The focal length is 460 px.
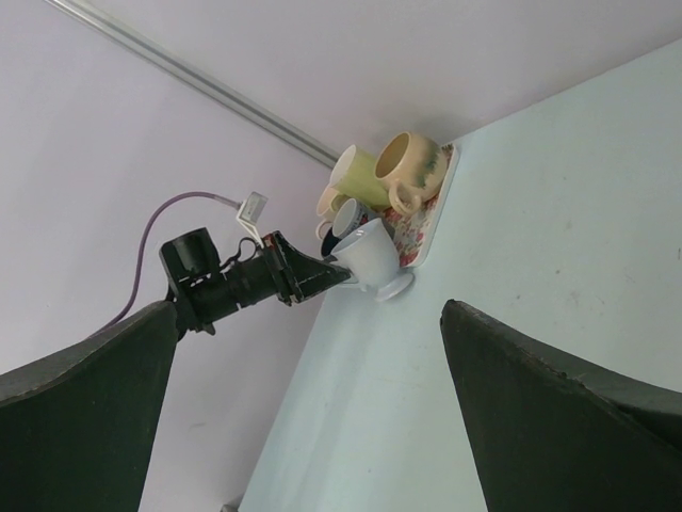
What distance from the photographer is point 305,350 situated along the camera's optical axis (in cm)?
87.8

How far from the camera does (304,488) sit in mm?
660

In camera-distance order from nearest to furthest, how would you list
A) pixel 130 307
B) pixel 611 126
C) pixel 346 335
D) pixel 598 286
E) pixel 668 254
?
pixel 668 254 → pixel 598 286 → pixel 611 126 → pixel 346 335 → pixel 130 307

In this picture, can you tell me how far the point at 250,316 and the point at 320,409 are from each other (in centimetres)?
26.9

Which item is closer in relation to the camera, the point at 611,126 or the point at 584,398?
the point at 584,398

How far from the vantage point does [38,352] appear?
0.749 m

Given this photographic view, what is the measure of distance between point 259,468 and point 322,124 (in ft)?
2.145

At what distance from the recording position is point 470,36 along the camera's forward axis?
0.568m

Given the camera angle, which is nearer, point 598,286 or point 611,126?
point 598,286

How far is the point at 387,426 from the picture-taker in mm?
569

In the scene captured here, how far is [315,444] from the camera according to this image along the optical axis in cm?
68.9

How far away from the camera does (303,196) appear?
983 millimetres

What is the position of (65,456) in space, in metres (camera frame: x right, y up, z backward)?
(-0.050, -0.036, -0.079)

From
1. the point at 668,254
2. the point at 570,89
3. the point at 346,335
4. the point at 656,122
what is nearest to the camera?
the point at 668,254

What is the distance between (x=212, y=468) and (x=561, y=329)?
2.348 ft

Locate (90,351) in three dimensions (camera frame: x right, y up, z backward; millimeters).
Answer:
(-54, -21, -95)

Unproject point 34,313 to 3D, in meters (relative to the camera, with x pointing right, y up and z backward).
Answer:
(-0.527, -0.098, -0.749)

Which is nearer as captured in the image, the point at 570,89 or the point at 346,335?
the point at 570,89

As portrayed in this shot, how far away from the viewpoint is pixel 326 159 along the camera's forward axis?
0.994 metres

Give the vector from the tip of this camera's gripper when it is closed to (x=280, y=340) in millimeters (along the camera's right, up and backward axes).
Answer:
(-115, -157, -791)

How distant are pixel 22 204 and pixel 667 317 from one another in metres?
0.895

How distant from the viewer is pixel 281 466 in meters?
0.746

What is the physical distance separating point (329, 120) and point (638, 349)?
65.8 cm

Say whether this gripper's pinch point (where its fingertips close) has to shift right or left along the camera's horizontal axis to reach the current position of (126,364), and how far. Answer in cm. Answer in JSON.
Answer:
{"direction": "left", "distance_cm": 4.0}

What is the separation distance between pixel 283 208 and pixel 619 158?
637mm

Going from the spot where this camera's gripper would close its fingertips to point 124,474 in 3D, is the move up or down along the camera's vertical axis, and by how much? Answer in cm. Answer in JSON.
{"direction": "down", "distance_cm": 3.4}

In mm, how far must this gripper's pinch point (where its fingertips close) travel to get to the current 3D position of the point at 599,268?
361
